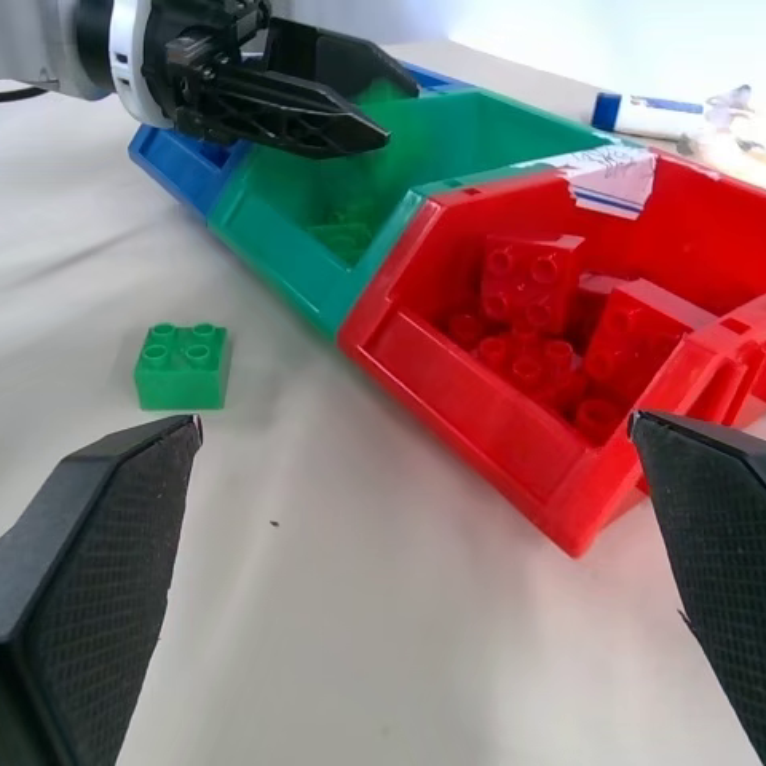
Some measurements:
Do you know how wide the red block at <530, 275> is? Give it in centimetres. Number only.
3.4

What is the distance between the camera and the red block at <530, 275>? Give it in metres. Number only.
0.221

